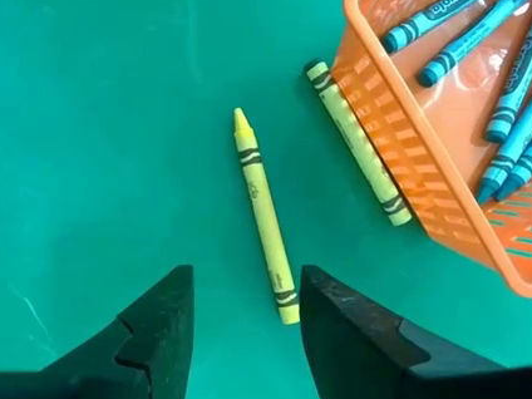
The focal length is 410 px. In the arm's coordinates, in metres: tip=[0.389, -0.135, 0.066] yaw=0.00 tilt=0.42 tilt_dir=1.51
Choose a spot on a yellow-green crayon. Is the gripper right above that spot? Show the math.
Yellow-green crayon: pixel (265, 235)
Where the gripper would land: (235, 271)
Offset right in the picture ≈ 0.012 m
Offset up in the picture ≈ 0.015 m
Picture right, in the arm's axes = (cos(yaw), sin(yaw)) = (cos(0.00), sin(0.00)) = (1.000, 0.000)
Picture up, in the arm's axes = (-sin(yaw), cos(yaw)) = (0.000, 1.000)
Move = offset right × picture right + offset up × picture up = 0.012 × (1.000, 0.000) + 0.015 × (0.000, 1.000) = (0.012, 0.015) m
Goal = tip + move = (0.389, -0.135) + (0.012, 0.015) = (0.401, -0.120) m
Length of the move = √(0.012² + 0.015²) = 0.019 m
Lined up (within 0.02 m)? 0.019 < 0.02, so yes
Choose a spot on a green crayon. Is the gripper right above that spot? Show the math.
Green crayon: pixel (356, 139)
Where the gripper would land: (235, 271)
Offset right in the picture ≈ 0.051 m
Offset up in the picture ≈ 0.055 m
Picture right, in the arm's axes = (cos(yaw), sin(yaw)) = (cos(0.00), sin(0.00)) = (1.000, 0.000)
Picture up, in the arm's axes = (-sin(yaw), cos(yaw)) = (0.000, 1.000)
Move = offset right × picture right + offset up × picture up = 0.051 × (1.000, 0.000) + 0.055 × (0.000, 1.000) = (0.051, 0.055) m
Goal = tip + move = (0.389, -0.135) + (0.051, 0.055) = (0.440, -0.080) m
Length of the move = √(0.051² + 0.055²) = 0.075 m
Lined up (within 0.02 m)? 0.075 ≥ 0.02, so no
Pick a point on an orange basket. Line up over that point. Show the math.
Orange basket: pixel (520, 247)
Where the gripper would land: (235, 271)
Offset right in the picture ≈ 0.099 m
Offset up in the picture ≈ 0.010 m
Picture right, in the arm's axes = (cos(yaw), sin(yaw)) = (cos(0.00), sin(0.00)) = (1.000, 0.000)
Picture up, in the arm's axes = (-sin(yaw), cos(yaw)) = (0.000, 1.000)
Move = offset right × picture right + offset up × picture up = 0.099 × (1.000, 0.000) + 0.010 × (0.000, 1.000) = (0.099, 0.010) m
Goal = tip + move = (0.389, -0.135) + (0.099, 0.010) = (0.488, -0.125) m
Length of the move = √(0.099² + 0.010²) = 0.100 m
Lined up before moving (within 0.02 m)? 0.100 ≥ 0.02, so no
